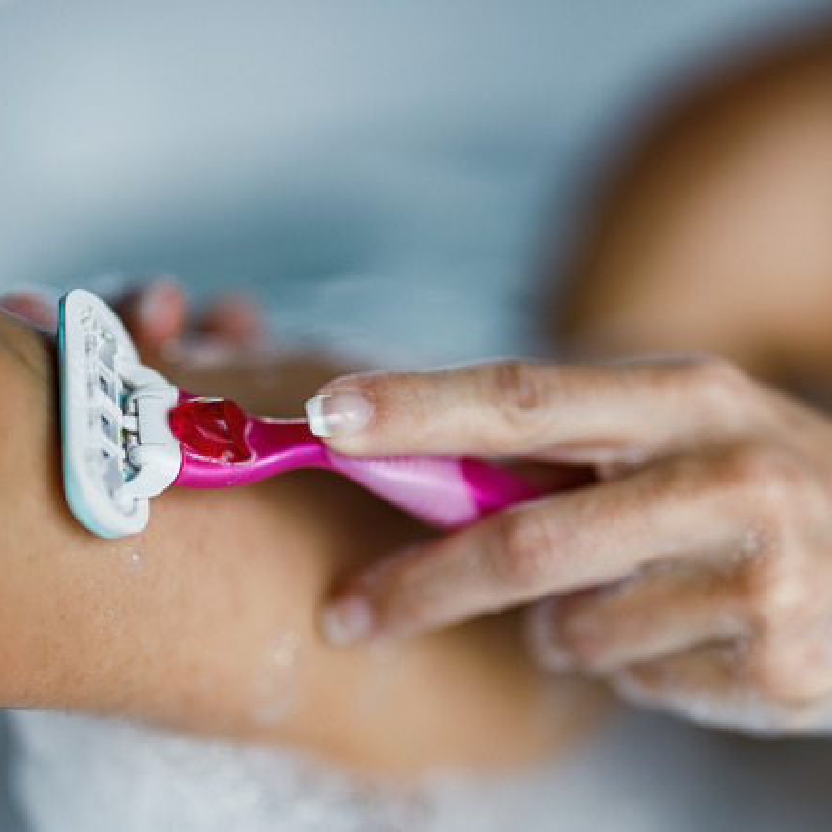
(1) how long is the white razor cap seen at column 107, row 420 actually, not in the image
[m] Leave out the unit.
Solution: 0.040
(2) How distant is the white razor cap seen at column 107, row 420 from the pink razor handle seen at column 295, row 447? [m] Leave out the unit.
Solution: 0.037
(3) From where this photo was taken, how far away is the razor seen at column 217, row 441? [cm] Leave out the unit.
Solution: 33.0
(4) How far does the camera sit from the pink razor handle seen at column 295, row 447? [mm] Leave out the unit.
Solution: 335
